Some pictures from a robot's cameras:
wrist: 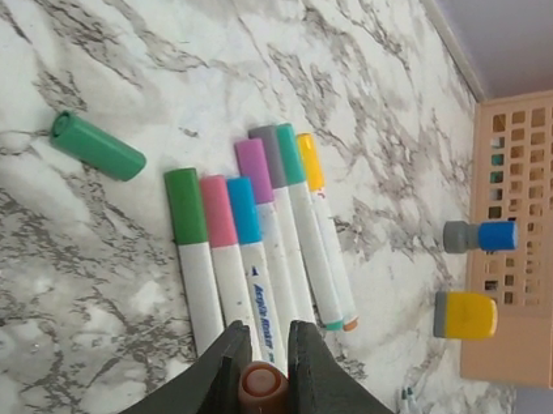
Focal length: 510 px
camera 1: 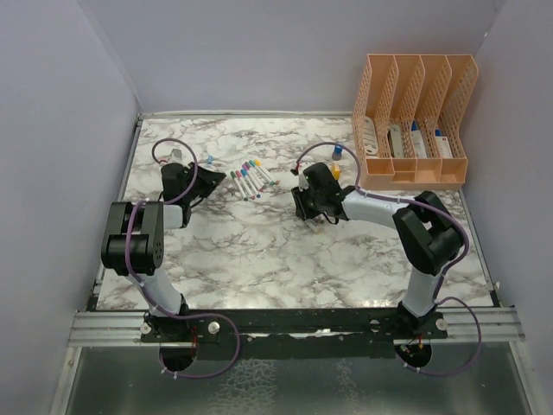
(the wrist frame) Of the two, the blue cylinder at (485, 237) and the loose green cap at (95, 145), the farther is the blue cylinder.
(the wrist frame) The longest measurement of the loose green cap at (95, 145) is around three centimetres.
